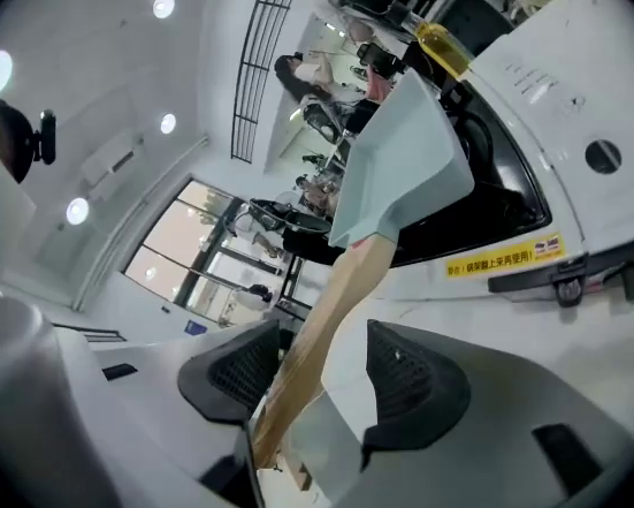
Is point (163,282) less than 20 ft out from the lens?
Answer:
yes
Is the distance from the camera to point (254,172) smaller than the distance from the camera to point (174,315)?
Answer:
no
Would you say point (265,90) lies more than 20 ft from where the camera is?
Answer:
no
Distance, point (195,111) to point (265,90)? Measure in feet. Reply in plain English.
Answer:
Between point (195,111) and point (265,90), the distance is 7.1 ft.
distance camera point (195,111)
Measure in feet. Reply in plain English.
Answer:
The depth of point (195,111) is 10.5 ft.
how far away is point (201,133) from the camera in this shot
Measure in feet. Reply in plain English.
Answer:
Looking through the camera, point (201,133) is about 13.0 ft away.
